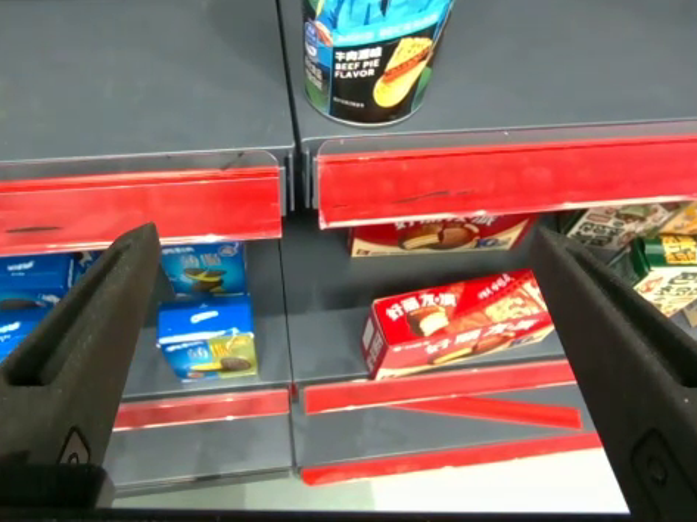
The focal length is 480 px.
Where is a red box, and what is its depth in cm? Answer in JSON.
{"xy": [435, 328], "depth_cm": 51.9}
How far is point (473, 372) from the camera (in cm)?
60.5
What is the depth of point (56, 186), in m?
0.231
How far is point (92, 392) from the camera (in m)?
0.087
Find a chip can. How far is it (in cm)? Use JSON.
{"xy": [372, 30], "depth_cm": 20.7}
